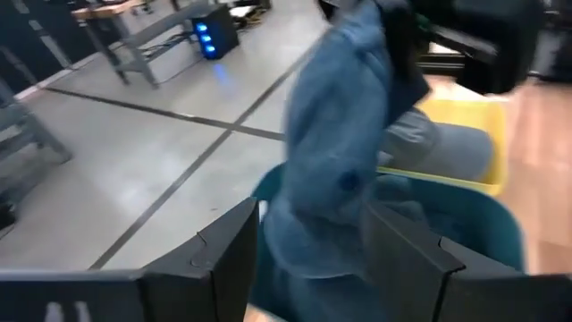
Q1. Measuring the hat at pixel <440, 148>'s sideways offset from the gripper along the camera's right-to-left axis, is it negative or positive?
A1. Negative

Q2. On which side should I place a label so it sits over the hat at pixel <440, 148>, right or left?
A2. Right

